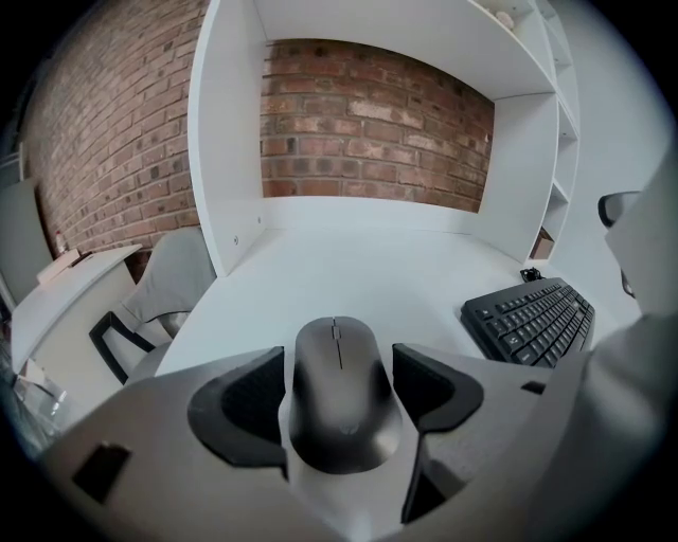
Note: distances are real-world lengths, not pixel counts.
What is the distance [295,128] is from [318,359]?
0.510 m

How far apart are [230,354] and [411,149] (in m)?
0.614

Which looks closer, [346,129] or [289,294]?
[289,294]

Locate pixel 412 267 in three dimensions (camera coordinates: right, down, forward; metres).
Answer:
(0.118, -0.003, 0.247)

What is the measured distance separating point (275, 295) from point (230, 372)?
0.126 metres

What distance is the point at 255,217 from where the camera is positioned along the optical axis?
12.48 inches

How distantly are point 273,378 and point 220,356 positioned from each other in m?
0.071

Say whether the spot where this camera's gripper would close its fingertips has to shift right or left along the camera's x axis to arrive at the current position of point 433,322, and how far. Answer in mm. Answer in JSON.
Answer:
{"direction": "right", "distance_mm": 89}

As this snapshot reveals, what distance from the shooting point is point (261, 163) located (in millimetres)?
372

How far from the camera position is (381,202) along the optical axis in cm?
40.9

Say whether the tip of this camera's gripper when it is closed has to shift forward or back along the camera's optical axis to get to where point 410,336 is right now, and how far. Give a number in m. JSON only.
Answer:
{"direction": "forward", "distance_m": 0.025}

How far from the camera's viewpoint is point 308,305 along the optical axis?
0.167 metres

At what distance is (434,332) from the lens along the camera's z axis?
0.137 m

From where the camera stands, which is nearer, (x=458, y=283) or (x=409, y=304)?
(x=409, y=304)

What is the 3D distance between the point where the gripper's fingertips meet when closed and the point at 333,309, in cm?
5.6

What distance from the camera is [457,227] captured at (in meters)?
0.471

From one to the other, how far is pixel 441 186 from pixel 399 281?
0.487 metres

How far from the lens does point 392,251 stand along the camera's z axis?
300mm

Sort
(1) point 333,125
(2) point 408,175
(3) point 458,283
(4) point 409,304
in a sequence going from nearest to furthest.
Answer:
1. (4) point 409,304
2. (3) point 458,283
3. (1) point 333,125
4. (2) point 408,175

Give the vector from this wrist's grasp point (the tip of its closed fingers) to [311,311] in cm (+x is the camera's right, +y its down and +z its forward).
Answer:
(-3.7, -1.0, 4.9)

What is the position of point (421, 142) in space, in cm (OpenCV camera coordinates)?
(25.3, -39.7, 39.1)

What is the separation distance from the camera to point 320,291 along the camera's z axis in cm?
18.8

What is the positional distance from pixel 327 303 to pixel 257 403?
0.118m

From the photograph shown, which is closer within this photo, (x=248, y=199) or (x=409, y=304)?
(x=409, y=304)

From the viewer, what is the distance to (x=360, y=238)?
34.8 centimetres

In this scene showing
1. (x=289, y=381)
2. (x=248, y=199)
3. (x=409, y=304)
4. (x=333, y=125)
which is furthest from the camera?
(x=333, y=125)

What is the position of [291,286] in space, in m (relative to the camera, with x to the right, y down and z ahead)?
(-0.060, 0.021, 0.194)
